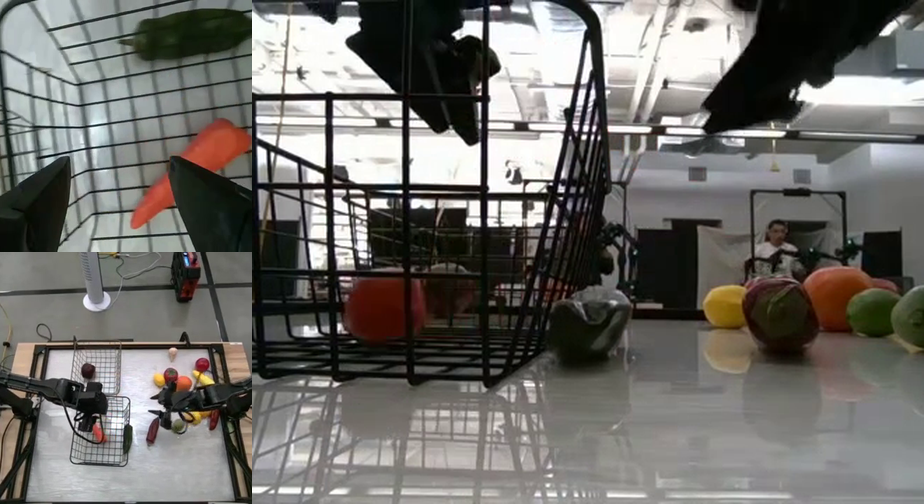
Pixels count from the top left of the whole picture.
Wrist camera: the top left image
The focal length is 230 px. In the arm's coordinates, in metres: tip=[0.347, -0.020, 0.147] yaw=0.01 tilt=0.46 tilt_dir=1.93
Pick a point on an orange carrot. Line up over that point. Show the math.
Orange carrot: pixel (217, 145)
Spot straight below the gripper: (131, 155)
Gap right in the picture ≈ 0.078 m
Gap up in the picture ≈ 0.011 m
Picture right, in the arm's axes = (cos(yaw), sin(yaw)) = (cos(0.01), sin(0.01)) = (1.000, 0.010)
Picture up, in the arm's axes = (-sin(yaw), cos(yaw)) = (-0.010, 1.000)
Move = gap right × picture right + gap up × picture up = 0.078 × (1.000, 0.010) + 0.011 × (-0.010, 1.000) = (0.078, 0.012) m
New position = tip + move = (0.347, -0.020) + (0.078, 0.012) = (0.425, -0.008) m
Length of the move = √(0.078² + 0.012²) = 0.079 m
Lined up to begin with (within 0.02 m)? 0.079 ≥ 0.02, so no
